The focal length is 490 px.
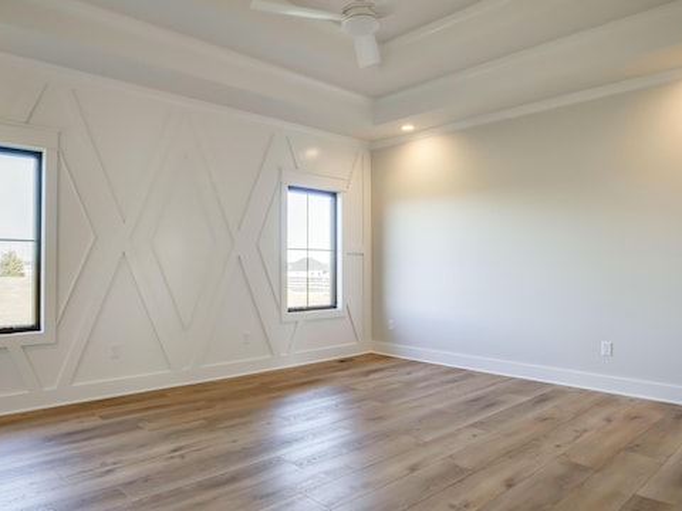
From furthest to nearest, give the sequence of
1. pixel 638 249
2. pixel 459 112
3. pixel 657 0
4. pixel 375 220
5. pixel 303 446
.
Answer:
pixel 375 220 > pixel 459 112 > pixel 638 249 > pixel 657 0 > pixel 303 446

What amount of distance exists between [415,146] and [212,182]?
262 cm

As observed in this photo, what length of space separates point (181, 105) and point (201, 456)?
3261 mm

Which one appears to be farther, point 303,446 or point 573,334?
point 573,334

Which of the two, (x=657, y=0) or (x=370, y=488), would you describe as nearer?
(x=370, y=488)

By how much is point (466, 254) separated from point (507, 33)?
2.38m

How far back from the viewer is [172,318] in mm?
4588

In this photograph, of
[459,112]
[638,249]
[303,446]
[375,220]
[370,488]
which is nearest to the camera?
[370,488]

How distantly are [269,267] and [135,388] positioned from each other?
6.11ft

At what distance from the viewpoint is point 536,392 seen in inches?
180

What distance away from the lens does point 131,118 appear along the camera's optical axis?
4.32 meters

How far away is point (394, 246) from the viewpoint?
21.0ft

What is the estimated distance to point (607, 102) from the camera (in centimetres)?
467

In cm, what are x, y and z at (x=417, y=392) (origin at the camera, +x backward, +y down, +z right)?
(-452, 125, 68)

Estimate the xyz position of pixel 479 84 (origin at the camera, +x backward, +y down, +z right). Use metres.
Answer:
(-4.88, -1.66, 1.34)

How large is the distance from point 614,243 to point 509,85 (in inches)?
68.2

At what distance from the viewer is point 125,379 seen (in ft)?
14.0

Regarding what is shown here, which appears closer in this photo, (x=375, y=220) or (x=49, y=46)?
(x=49, y=46)

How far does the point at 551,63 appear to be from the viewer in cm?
439

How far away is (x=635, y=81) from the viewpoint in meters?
4.48

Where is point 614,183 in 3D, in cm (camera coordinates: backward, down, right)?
(-465, -65, 248)

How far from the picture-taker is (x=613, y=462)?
9.83 feet

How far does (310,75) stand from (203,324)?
273 centimetres
